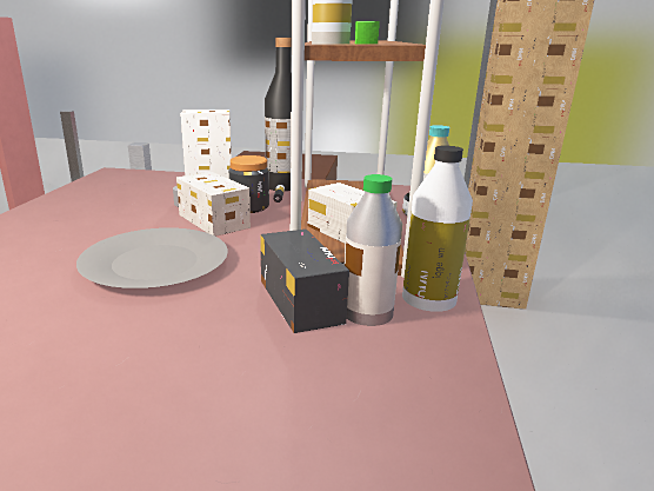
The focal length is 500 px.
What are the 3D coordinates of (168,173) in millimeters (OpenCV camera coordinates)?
(-380, -172, 1166)

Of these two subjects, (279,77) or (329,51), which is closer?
(329,51)

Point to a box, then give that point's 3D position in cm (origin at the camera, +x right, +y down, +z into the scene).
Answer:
(304, 280), at (-2.6, 3.8, 53.5)

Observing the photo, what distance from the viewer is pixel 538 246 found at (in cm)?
224.8

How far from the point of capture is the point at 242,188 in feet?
2.68

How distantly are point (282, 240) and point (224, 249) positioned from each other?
5.63 inches

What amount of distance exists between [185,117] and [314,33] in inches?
14.27

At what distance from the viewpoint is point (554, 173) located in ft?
6.97

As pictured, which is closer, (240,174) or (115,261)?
(115,261)

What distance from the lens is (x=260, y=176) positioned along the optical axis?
899 millimetres

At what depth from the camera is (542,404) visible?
1768 mm

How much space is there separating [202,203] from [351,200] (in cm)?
24.8

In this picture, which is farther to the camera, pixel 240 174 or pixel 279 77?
pixel 279 77

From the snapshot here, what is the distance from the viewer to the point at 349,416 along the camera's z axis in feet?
1.45

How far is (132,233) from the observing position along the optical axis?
0.77 metres

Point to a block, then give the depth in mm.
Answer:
(367, 32), 639 mm

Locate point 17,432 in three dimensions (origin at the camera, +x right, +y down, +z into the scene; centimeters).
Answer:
(-26.0, 15.7, 39.5)

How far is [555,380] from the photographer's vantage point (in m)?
1.89

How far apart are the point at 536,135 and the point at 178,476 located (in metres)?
2.04
